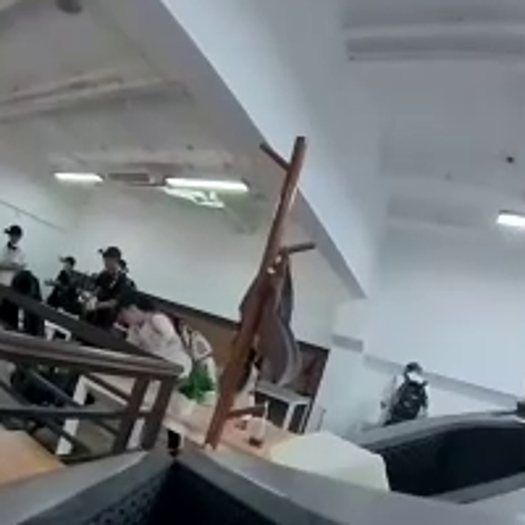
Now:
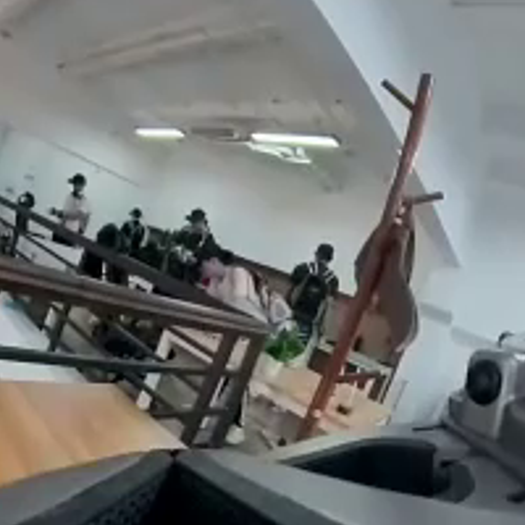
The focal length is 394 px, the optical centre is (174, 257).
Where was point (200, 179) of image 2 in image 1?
[118, 222]
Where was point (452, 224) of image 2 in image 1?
[356, 259]
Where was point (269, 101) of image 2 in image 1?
[183, 147]
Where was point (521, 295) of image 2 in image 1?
[425, 321]
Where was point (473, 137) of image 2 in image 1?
[372, 179]
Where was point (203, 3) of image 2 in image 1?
[120, 55]
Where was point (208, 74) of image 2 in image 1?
[125, 122]
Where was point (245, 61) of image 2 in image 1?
[160, 110]
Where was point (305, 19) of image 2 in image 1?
[205, 80]
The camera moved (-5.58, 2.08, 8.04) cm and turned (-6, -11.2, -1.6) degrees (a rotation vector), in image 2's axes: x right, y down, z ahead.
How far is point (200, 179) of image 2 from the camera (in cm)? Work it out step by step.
In image 1: (118, 222)
Lens distortion: small
Corrected for the turn = (118, 222) rotated by (6, 11.2, 1.6) degrees = (197, 180)
Parallax in x = 197 - 200 = -3 px, too small to triangulate
Depth ~ 618.4 cm
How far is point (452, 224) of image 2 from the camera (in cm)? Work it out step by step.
In image 1: (356, 259)
Lens distortion: too large to triangulate
Depth ~ 297.8 cm
